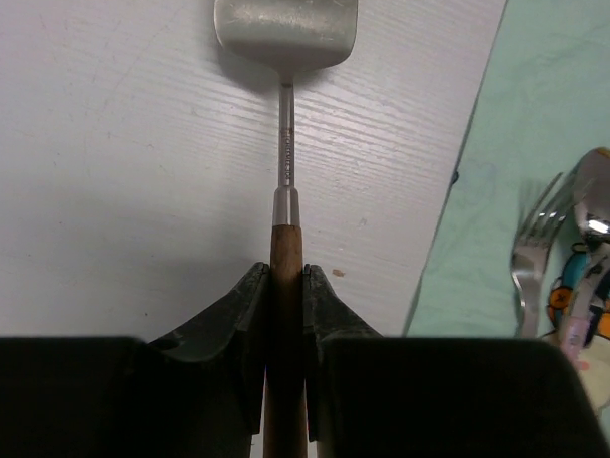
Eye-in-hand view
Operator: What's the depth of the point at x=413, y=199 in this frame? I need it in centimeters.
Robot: 20.7
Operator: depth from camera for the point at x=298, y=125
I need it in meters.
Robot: 0.193
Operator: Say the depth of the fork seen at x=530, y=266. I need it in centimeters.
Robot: 22.0
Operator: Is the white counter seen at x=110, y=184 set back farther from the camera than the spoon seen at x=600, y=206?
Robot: No.
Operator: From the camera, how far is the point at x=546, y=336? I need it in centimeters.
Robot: 22.3
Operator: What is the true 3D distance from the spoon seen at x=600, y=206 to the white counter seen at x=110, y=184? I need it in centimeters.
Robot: 26.0
